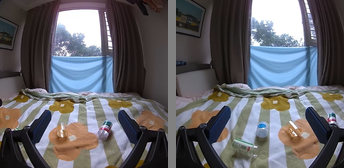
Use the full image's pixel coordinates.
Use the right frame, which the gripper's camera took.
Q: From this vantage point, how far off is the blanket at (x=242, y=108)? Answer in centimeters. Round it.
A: 67 cm
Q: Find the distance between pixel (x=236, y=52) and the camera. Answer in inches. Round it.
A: 42 in
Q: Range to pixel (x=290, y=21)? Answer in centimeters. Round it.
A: 113 cm
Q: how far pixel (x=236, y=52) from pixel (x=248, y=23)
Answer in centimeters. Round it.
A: 44 cm
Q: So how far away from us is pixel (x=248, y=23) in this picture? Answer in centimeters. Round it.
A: 101 cm
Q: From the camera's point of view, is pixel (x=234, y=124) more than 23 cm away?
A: yes
